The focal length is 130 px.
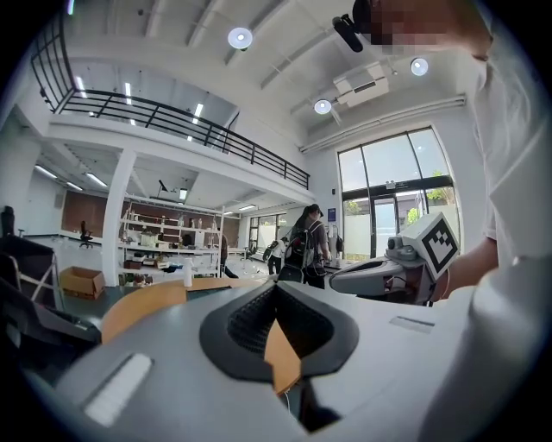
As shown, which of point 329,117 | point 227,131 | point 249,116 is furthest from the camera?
point 329,117

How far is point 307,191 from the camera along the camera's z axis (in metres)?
4.455

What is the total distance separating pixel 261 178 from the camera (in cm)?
323.7

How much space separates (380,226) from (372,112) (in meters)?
3.772

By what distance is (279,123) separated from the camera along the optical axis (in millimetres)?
4112

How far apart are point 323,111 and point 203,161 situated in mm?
3691

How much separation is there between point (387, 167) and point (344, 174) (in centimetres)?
150.4

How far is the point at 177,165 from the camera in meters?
2.044

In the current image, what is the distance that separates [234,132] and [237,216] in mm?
4361

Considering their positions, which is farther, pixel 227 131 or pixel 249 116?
pixel 249 116

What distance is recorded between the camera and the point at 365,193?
3.708 meters

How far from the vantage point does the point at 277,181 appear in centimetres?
354.3

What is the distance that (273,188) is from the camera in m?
3.513

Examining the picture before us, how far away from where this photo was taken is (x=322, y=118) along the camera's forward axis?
427.1 cm

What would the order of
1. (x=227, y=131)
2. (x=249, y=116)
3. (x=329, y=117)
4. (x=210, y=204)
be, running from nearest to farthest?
(x=227, y=131) → (x=249, y=116) → (x=329, y=117) → (x=210, y=204)

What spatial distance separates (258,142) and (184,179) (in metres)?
2.498

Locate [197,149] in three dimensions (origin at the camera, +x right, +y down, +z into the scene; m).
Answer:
(-1.524, -1.347, 2.107)

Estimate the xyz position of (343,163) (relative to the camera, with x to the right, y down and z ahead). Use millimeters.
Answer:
(2533, -2111, 4363)

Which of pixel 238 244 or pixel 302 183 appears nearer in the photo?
pixel 302 183

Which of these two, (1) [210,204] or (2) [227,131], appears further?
(1) [210,204]

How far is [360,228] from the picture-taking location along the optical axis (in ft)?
12.214

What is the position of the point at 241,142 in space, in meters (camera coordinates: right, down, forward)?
(-0.957, -2.141, 3.262)

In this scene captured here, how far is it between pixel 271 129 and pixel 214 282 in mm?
4845
